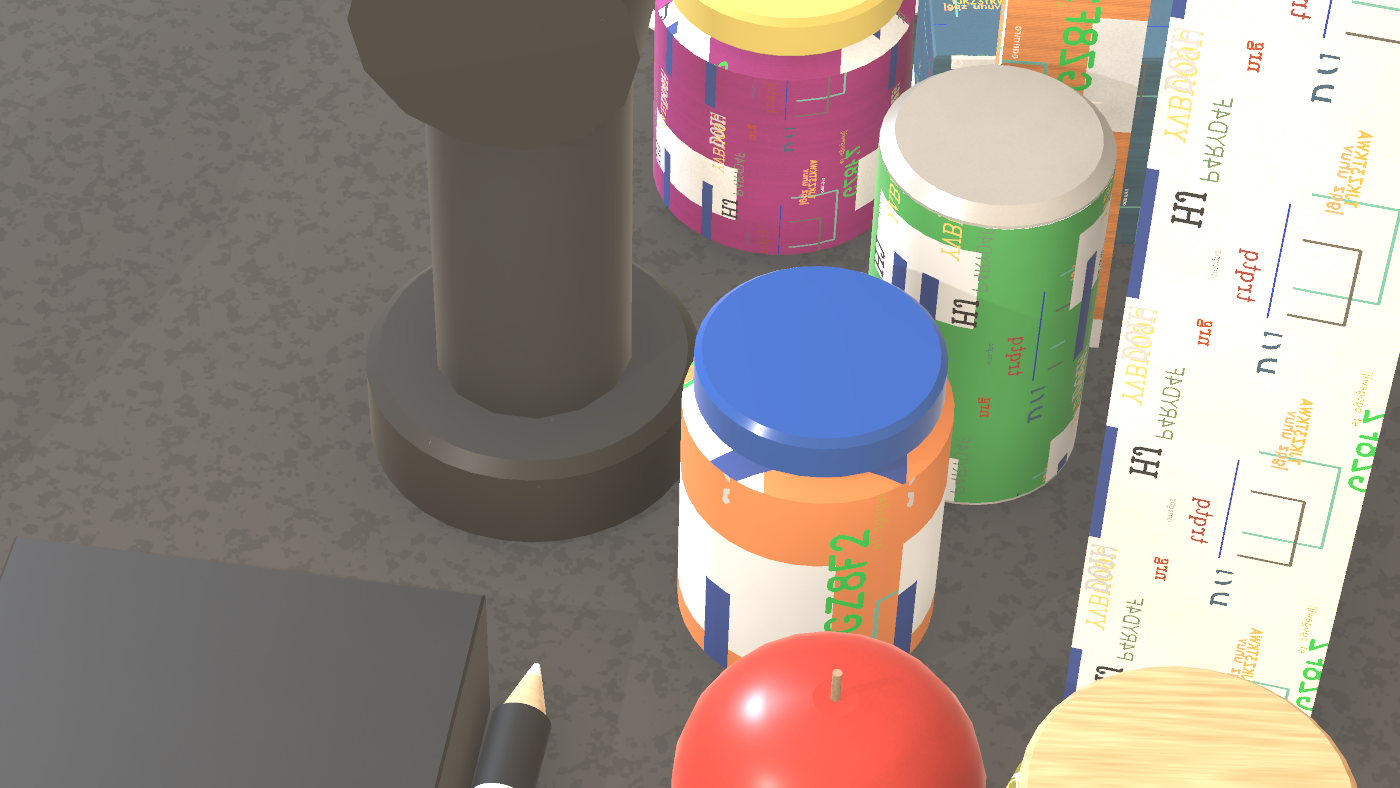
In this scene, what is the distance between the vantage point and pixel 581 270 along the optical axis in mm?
945

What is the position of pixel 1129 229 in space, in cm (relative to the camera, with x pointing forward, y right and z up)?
(108.2, 13.7, 5.2)

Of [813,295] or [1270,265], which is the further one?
[813,295]

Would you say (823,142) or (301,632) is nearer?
(301,632)

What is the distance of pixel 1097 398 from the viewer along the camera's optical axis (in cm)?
104.1

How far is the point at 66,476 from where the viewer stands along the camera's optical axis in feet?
3.316

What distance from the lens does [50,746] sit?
0.879 metres

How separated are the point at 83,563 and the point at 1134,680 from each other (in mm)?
290

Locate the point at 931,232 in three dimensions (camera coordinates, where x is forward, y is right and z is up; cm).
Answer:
(93.2, 6.3, 4.4)

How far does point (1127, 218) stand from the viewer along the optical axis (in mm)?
1079

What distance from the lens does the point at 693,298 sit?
1067mm

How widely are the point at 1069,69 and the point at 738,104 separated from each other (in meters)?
0.110

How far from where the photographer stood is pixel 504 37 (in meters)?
0.862

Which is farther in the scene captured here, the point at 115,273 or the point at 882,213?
the point at 115,273

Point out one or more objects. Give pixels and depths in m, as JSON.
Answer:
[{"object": "jar", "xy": [812, 463], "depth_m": 0.888}]

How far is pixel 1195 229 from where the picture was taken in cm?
79.9

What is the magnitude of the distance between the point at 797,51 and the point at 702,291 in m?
0.093

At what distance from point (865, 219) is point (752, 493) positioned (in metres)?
0.200
